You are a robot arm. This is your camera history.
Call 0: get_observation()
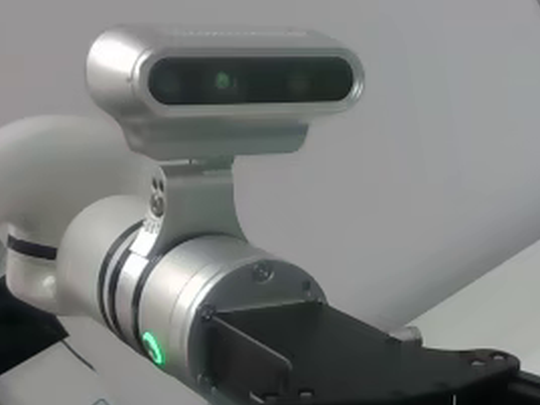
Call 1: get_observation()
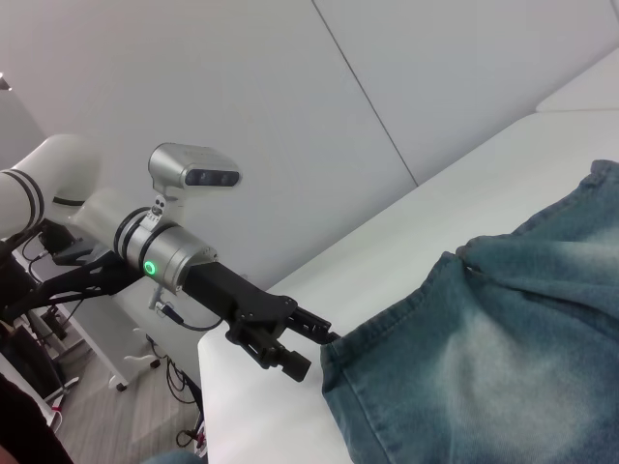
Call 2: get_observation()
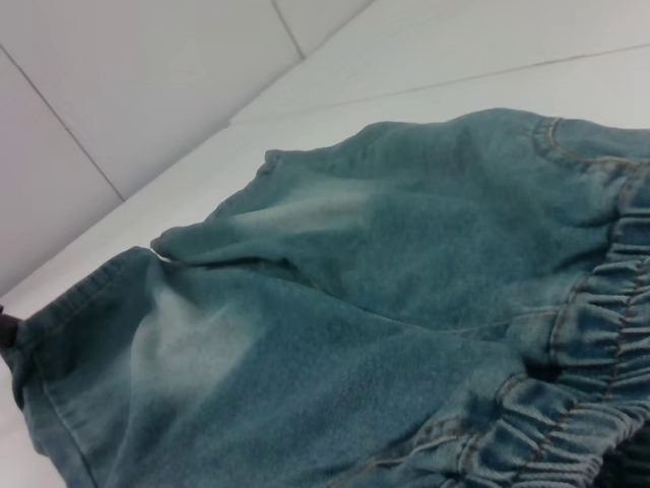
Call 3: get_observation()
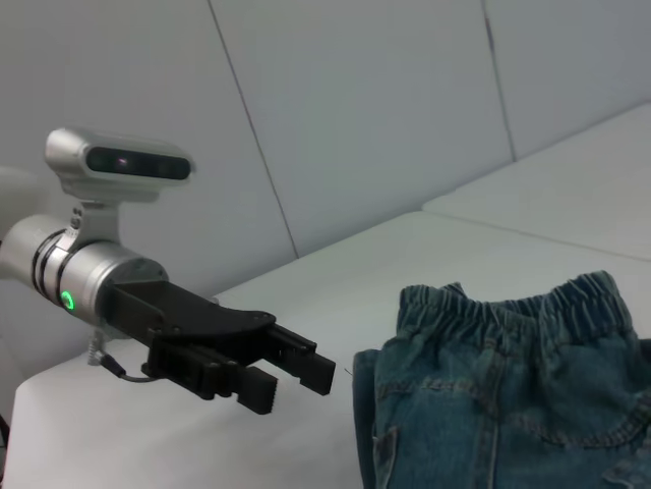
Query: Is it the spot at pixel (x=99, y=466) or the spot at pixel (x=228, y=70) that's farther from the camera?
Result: The spot at pixel (x=228, y=70)
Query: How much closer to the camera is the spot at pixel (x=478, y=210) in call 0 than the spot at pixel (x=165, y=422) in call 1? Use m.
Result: 1.086 m
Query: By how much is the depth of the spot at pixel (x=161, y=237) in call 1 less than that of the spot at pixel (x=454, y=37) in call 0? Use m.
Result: 0.258 m
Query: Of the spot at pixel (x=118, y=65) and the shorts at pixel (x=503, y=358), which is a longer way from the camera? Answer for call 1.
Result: The spot at pixel (x=118, y=65)
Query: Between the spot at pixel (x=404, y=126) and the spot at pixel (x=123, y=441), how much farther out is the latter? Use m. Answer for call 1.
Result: 1.156 m
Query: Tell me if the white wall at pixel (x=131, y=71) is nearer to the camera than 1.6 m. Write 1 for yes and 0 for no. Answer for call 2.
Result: 1
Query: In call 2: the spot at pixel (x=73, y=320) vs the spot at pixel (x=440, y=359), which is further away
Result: The spot at pixel (x=73, y=320)
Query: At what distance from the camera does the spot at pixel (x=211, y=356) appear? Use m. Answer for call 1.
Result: 0.727 m
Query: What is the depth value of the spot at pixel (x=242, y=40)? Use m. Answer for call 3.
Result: 0.762 m
